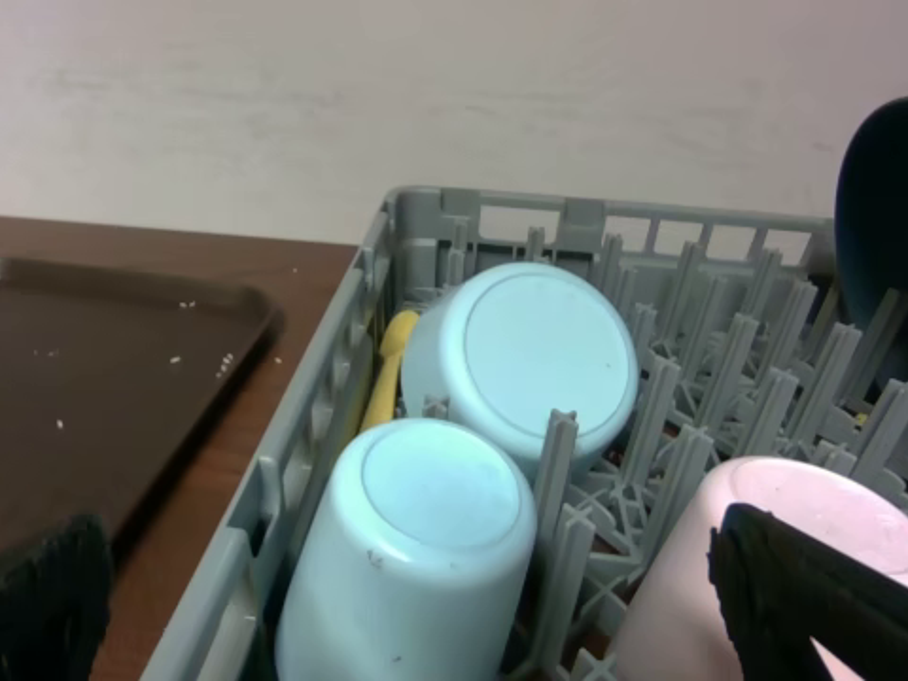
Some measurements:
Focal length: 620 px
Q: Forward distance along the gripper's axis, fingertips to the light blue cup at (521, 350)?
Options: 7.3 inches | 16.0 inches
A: 7.3 inches
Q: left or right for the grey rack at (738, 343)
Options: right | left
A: right
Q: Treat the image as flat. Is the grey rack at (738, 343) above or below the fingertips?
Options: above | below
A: above
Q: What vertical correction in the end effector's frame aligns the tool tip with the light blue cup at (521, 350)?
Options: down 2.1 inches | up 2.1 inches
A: down 2.1 inches
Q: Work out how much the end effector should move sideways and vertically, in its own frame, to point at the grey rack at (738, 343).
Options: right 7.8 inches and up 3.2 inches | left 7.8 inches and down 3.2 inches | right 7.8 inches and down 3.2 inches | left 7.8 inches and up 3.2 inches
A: right 7.8 inches and down 3.2 inches
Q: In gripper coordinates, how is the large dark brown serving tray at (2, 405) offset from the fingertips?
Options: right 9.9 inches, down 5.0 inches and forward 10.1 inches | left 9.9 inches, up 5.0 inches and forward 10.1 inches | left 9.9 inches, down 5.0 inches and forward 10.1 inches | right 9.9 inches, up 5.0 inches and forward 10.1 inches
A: left 9.9 inches, down 5.0 inches and forward 10.1 inches
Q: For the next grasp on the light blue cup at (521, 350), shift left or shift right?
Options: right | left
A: right
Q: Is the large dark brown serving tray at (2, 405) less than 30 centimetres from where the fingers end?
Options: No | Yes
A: No
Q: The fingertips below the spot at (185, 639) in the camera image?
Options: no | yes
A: no
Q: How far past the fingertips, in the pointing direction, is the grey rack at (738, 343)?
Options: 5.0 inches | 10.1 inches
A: 10.1 inches
